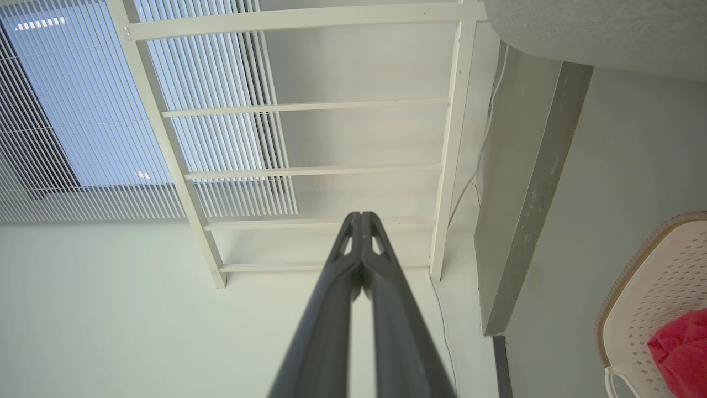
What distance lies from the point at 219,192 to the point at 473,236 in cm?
98.5

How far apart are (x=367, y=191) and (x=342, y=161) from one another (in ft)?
0.52

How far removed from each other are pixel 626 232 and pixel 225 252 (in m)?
1.19

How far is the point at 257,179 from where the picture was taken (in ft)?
3.12

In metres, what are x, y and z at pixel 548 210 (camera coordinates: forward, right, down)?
(0.700, 0.514, 0.030)

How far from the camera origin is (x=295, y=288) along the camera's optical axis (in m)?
1.04

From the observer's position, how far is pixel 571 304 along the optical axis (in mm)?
630

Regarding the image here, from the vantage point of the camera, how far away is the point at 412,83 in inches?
36.22

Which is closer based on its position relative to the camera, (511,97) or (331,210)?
(511,97)

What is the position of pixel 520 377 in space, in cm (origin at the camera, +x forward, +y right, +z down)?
(85.7, 54.7, 58.3)

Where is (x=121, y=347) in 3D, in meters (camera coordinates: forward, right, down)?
(0.987, -0.889, 0.568)

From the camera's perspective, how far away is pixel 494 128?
83.8 cm

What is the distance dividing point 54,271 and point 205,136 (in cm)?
102.5

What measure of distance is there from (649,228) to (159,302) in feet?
4.78

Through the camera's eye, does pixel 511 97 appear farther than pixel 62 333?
No

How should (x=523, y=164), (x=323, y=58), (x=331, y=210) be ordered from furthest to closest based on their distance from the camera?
(x=331, y=210)
(x=323, y=58)
(x=523, y=164)

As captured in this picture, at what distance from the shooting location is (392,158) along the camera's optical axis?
105.7 cm

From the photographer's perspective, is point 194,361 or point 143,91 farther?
point 194,361

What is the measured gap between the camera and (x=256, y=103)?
0.81 metres

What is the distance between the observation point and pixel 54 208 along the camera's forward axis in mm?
1181

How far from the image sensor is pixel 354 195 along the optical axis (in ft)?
3.67

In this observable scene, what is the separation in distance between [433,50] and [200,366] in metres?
1.37

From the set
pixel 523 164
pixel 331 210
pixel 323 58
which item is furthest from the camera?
pixel 331 210
